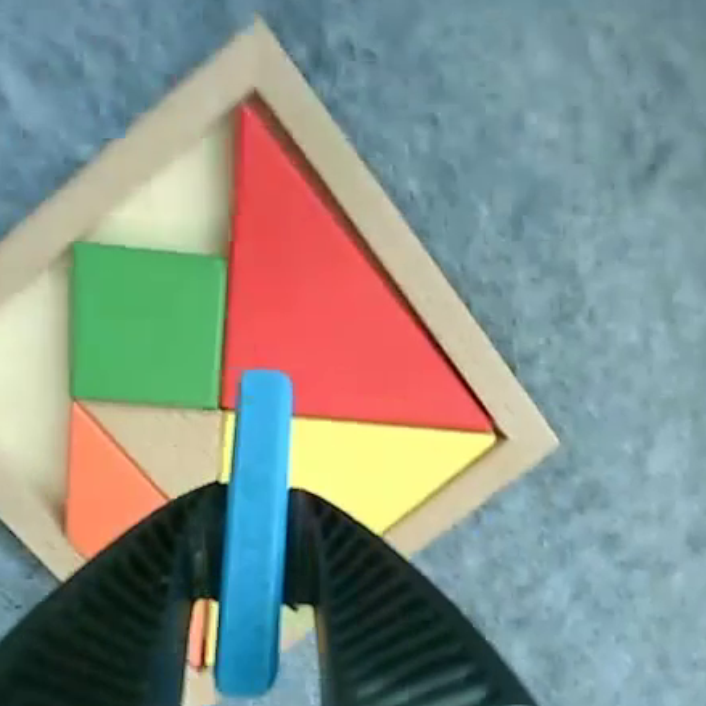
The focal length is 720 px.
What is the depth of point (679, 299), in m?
0.186
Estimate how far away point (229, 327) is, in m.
0.168
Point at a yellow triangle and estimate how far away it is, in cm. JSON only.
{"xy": [393, 463], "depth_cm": 17.9}
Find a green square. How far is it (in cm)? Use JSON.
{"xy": [148, 325], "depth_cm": 16.6}
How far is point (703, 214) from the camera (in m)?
0.182
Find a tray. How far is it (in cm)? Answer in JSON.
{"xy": [409, 242], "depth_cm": 17.0}
